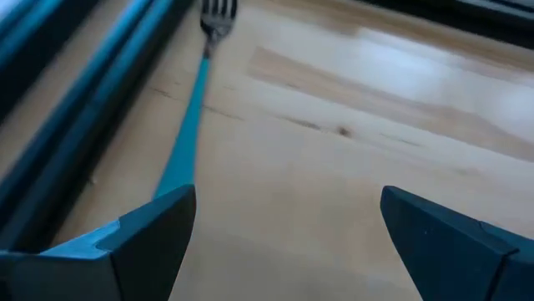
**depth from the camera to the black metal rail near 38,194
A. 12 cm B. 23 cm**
A

